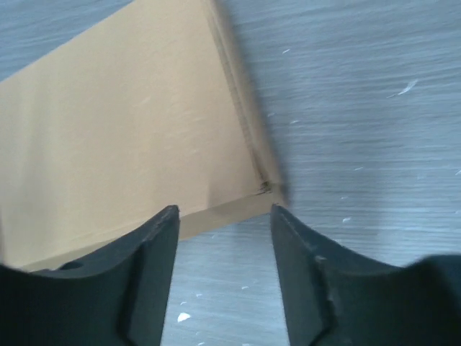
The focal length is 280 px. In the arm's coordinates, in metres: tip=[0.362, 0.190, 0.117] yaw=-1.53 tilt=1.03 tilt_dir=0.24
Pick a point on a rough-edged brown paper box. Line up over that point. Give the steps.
Rough-edged brown paper box: at (135, 120)
Going straight down, the gripper lands at: (252, 210)
Offset right in the picture ≈ -0.087 m
Offset up in the picture ≈ 0.071 m
Picture right, in the arm's axes = (cos(yaw), sin(yaw)) = (cos(-1.53), sin(-1.53)) = (0.041, -0.999)
Picture up, in the arm's axes = (-sin(yaw), cos(yaw)) = (0.999, 0.041)
Move = offset right × picture right + offset up × picture up = -0.087 × (0.041, -0.999) + 0.071 × (0.999, 0.041) = (0.067, 0.090) m
Target = tip + move = (0.362, 0.190) + (0.067, 0.090) = (0.429, 0.280) m
Distance to move = √(0.067² + 0.090²) = 0.112 m
Lined up before the move (within 0.02 m)? 0.112 ≥ 0.02, so no
